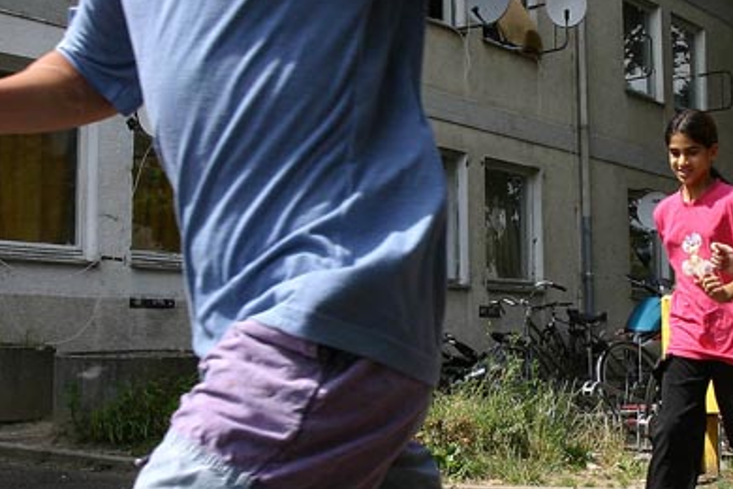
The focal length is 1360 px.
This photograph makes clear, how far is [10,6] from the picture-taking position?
40.9 ft

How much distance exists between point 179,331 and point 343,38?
39.3ft

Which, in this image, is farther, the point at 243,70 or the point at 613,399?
the point at 613,399

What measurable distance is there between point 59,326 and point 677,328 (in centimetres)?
794

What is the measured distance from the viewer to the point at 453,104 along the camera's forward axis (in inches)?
694

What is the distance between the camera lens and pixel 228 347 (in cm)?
178

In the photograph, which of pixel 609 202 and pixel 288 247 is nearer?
pixel 288 247

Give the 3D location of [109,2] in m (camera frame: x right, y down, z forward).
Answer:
(-0.41, -0.39, 2.24)

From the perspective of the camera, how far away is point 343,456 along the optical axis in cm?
177

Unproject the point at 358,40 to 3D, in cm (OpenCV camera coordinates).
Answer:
(-1, -28, 187)

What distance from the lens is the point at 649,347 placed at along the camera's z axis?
1337 cm

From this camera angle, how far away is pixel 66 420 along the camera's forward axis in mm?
9925

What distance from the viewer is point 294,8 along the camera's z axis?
1.87m

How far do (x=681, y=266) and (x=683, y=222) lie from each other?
0.24 meters

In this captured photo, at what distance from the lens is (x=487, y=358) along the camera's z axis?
521 inches

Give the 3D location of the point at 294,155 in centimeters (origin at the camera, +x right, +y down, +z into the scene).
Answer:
(-9, -12, 183)

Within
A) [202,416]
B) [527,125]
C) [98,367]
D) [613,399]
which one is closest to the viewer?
[202,416]

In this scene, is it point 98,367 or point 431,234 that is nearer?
point 431,234

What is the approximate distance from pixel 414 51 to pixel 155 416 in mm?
7922

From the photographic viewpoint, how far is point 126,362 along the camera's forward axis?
1004 centimetres

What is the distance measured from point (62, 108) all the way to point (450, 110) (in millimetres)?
15343

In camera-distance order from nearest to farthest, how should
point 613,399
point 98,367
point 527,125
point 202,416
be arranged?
point 202,416 → point 98,367 → point 613,399 → point 527,125

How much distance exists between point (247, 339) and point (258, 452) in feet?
0.47
